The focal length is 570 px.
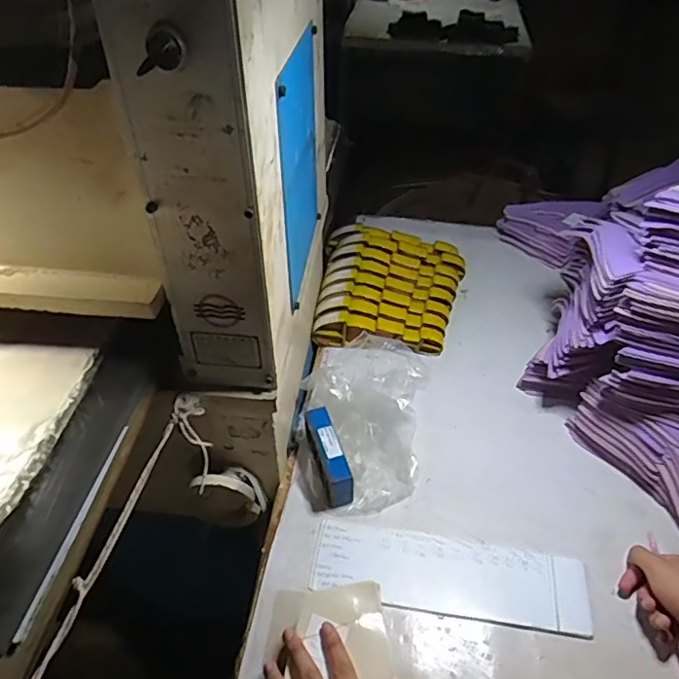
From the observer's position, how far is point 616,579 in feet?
2.22

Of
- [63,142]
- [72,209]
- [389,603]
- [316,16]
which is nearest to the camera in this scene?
[63,142]

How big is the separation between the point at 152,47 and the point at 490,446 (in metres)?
0.67

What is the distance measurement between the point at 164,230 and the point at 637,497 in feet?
2.25

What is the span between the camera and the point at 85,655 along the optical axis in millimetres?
1033

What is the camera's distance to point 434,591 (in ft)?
2.20

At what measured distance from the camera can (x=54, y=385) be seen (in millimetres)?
590

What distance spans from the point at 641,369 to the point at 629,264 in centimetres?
13.2

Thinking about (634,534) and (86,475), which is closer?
(86,475)

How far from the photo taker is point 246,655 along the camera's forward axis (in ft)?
2.03

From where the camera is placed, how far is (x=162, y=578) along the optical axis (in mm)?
1017

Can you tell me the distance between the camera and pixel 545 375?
2.827 feet

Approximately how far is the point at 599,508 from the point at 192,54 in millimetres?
713

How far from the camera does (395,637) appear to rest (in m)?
0.63

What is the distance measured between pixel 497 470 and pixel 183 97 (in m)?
0.62

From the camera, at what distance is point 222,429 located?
28.17 inches

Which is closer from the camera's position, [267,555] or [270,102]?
[270,102]

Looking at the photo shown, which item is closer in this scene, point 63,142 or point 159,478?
point 63,142

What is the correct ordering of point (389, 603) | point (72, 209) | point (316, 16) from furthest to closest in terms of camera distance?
point (316, 16), point (389, 603), point (72, 209)

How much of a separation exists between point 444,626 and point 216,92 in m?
0.59

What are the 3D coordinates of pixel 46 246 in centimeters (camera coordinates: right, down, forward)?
(-31.6, -10.0, 61.1)

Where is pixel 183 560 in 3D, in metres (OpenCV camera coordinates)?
(-0.277, 0.393, 1.007)

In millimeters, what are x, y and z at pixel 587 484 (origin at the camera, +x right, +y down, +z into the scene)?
(340, 200, 779)
